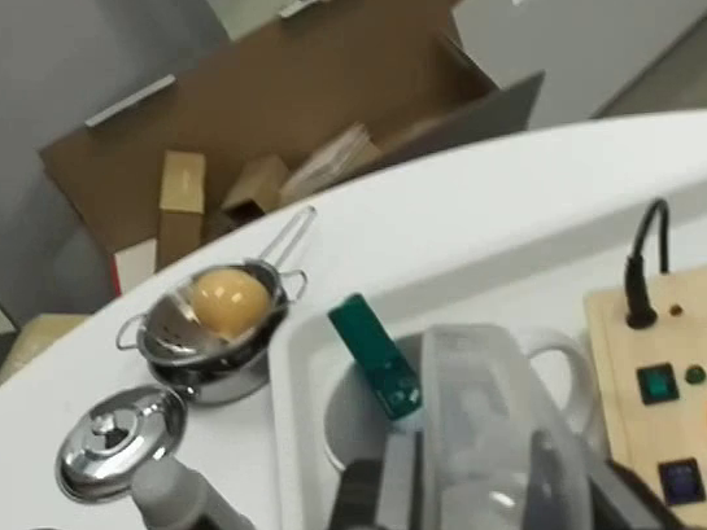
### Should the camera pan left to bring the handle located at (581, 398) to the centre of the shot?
no

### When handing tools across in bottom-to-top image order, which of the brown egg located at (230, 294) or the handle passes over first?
the handle

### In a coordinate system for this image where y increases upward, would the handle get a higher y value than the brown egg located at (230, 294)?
no

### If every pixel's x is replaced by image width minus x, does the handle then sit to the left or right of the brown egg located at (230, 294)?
left

